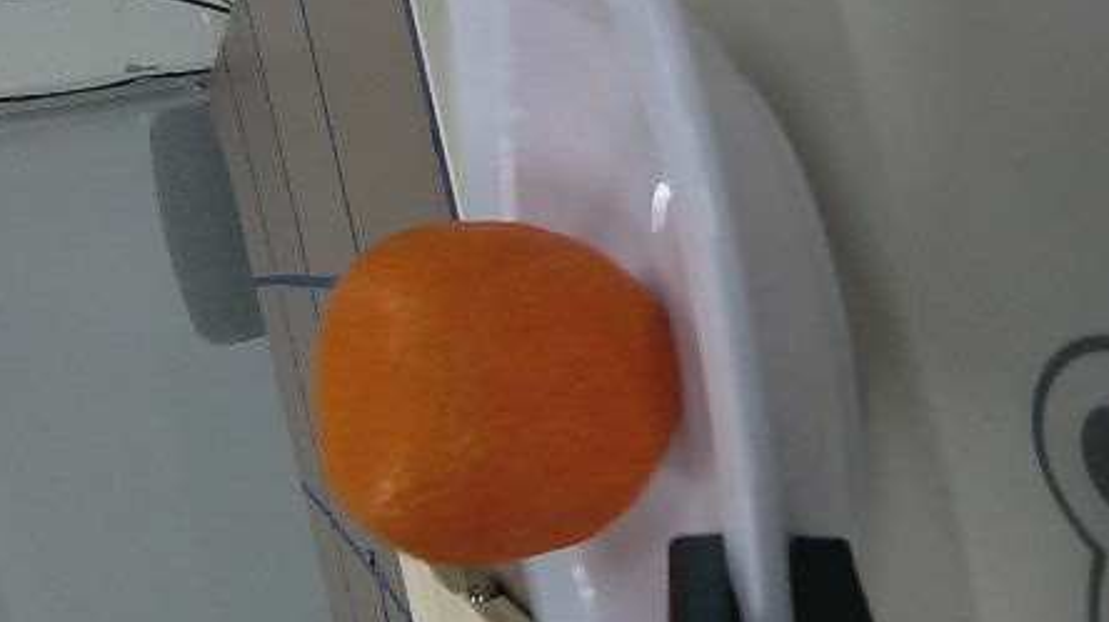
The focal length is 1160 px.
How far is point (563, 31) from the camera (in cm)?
23.8
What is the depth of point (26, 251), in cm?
209.7
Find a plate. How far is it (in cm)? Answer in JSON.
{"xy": [540, 18], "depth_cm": 24.1}
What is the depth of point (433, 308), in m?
0.18
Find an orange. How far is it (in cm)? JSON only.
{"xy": [498, 393], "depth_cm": 17.4}
